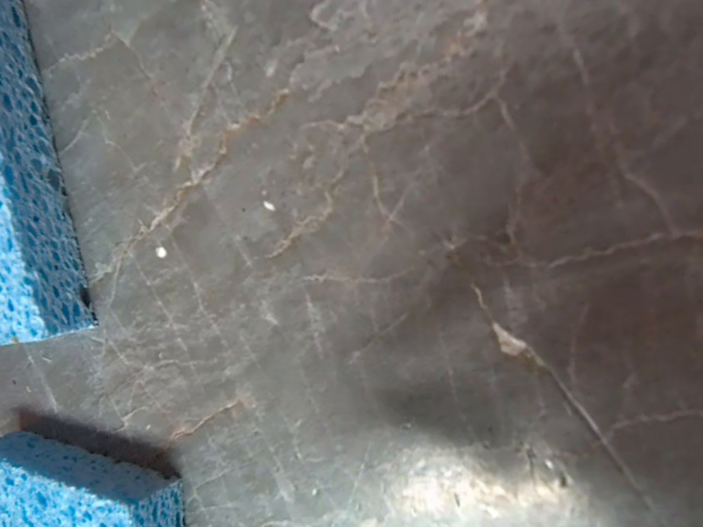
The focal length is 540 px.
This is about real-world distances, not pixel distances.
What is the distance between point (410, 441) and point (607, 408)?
0.04m

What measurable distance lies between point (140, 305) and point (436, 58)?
10.3 cm

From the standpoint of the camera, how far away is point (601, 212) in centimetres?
8.9

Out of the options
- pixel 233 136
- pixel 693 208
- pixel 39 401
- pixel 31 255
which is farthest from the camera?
pixel 39 401

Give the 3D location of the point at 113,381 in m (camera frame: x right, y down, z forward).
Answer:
(-0.067, 0.033, 0.171)

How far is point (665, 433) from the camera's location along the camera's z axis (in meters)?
0.09

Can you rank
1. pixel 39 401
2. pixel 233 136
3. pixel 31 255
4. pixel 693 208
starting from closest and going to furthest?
pixel 693 208 < pixel 233 136 < pixel 31 255 < pixel 39 401

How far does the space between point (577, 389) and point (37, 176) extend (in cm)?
14.9

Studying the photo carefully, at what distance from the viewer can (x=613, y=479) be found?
0.304 feet

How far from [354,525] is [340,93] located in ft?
0.30

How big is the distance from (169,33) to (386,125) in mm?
62

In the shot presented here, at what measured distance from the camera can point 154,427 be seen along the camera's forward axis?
164 millimetres

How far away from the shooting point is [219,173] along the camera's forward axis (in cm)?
13.7

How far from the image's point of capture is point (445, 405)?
111mm

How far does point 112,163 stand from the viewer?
0.16 metres

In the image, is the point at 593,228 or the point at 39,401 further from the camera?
the point at 39,401

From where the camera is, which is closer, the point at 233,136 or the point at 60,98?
the point at 233,136

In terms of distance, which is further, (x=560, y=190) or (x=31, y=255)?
(x=31, y=255)

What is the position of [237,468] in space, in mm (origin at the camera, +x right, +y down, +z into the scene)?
(-28, 51, 148)

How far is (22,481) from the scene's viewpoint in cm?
17.4

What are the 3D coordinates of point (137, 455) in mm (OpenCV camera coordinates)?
(-61, 53, 171)

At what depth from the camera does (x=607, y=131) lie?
87 millimetres

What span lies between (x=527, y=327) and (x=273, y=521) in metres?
0.09
